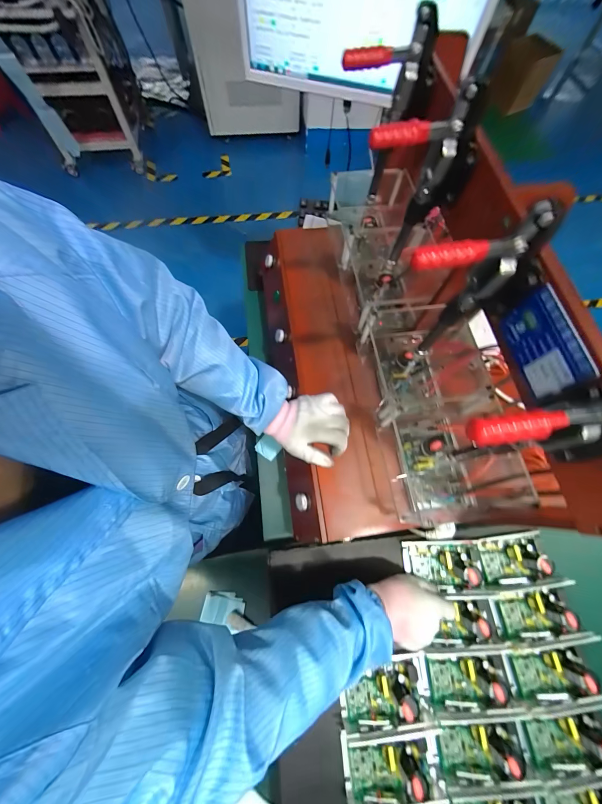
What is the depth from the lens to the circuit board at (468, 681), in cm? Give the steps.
Opposite edges: (429, 689), (509, 688)
Physical size parallel to the image plane: about 12.1 cm
Size in pixels = sqrt((509 - 429)^2 + (689 - 688)^2) = 80 px
Focal length: about 280 px
Depth = focal length * physical size / size in pixels = 280 * 12.1 / 80 = 42.4 cm
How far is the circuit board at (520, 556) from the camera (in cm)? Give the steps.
Opposite edges: (482, 573), (552, 561)
Physical size parallel to the image plane: about 12.1 cm
Size in pixels = sqrt((552 - 482)^2 + (573 - 561)^2) = 71 px
Depth = focal length * physical size / size in pixels = 280 * 12.1 / 71 = 47.7 cm
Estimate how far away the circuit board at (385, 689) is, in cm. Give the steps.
Opposite edges: (340, 701), (429, 688)
Physical size parallel to the image plane: about 13.5 cm
Size in pixels = sqrt((429 - 340)^2 + (701 - 688)^2) = 90 px
Depth = focal length * physical size / size in pixels = 280 * 13.5 / 90 = 42.0 cm
